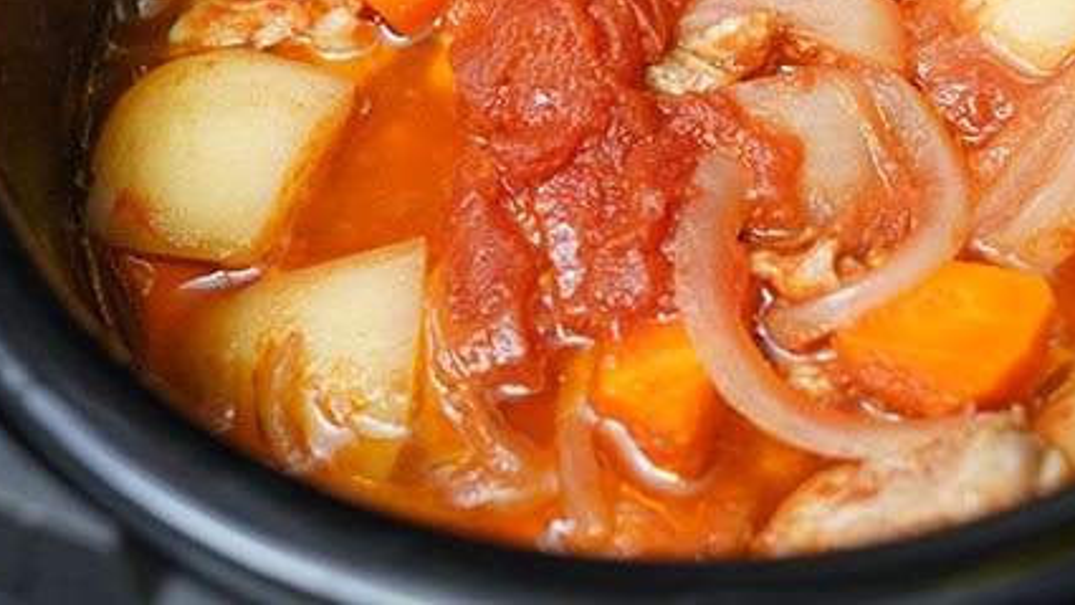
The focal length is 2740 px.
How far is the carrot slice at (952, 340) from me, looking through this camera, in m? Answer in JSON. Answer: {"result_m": 0.36}
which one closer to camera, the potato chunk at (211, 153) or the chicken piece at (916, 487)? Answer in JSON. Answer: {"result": "chicken piece"}
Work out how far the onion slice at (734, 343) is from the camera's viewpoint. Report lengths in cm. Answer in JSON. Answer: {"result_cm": 36}
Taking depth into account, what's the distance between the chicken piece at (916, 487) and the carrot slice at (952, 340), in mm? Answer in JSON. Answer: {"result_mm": 33}
